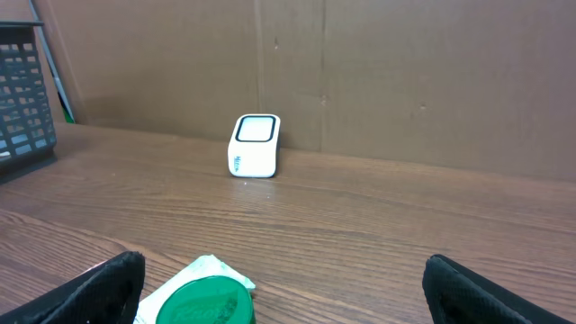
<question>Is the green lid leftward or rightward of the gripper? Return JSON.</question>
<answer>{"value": "left"}</answer>
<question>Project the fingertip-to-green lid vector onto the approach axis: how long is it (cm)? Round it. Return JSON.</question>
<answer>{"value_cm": 8}</answer>
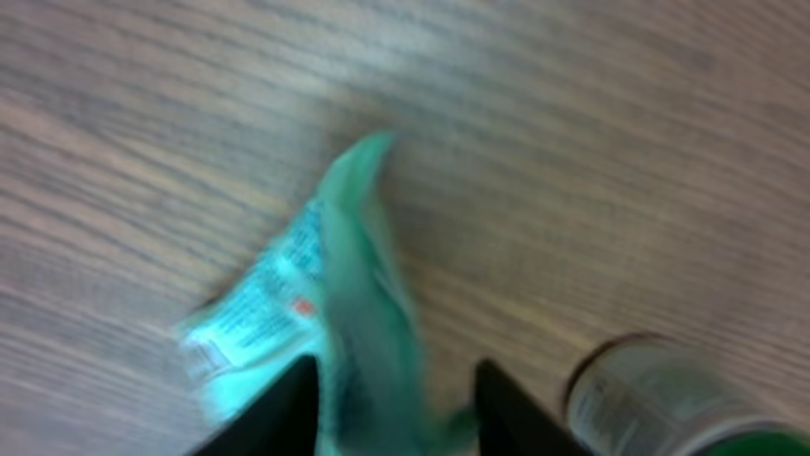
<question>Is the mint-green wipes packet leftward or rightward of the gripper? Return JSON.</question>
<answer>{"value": "left"}</answer>
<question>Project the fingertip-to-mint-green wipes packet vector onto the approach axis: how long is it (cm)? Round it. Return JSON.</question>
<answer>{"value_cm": 5}</answer>
